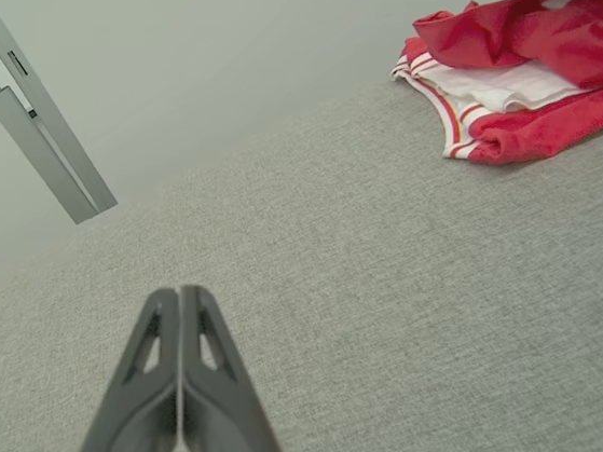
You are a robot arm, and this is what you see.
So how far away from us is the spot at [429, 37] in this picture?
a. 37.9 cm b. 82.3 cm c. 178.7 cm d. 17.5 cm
a
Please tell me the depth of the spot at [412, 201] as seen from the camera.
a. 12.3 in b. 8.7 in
a
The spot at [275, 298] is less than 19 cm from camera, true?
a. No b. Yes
a
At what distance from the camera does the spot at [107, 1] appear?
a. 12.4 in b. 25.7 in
b
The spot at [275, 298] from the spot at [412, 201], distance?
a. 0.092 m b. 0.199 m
a
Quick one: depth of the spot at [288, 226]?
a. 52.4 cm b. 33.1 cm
b
